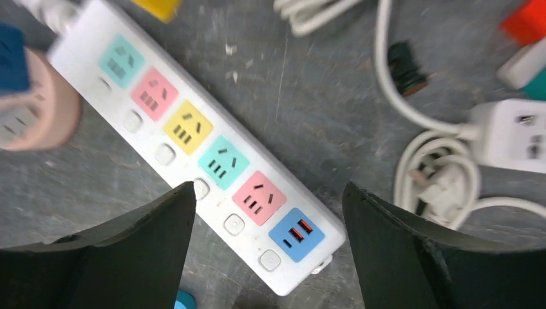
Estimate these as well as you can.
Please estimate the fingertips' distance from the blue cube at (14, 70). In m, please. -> roughly 0.258 meters
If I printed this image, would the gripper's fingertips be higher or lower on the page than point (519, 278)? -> higher
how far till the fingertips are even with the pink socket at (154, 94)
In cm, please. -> roughly 10.7 centimeters
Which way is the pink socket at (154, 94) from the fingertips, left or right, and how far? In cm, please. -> 9.8 centimeters to the left
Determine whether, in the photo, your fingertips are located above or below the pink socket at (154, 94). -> below
